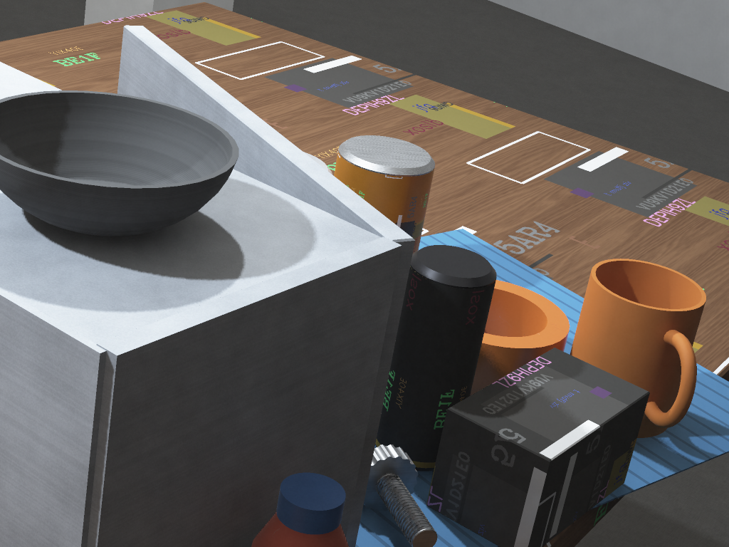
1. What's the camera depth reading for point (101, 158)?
Roughly 70.8cm
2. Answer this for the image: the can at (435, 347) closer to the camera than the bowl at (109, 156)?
No
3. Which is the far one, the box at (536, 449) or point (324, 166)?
Point (324, 166)
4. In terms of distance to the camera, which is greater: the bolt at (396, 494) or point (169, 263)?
The bolt at (396, 494)
